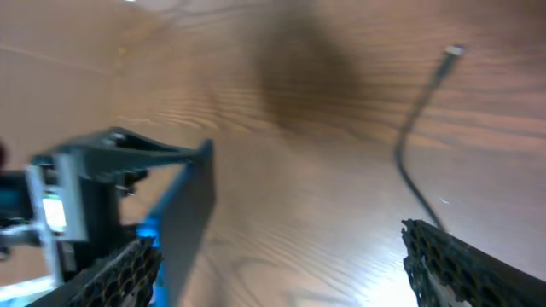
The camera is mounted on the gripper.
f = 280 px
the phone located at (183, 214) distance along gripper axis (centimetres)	9
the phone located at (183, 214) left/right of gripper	left
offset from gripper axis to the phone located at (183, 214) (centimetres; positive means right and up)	(-6, -5)
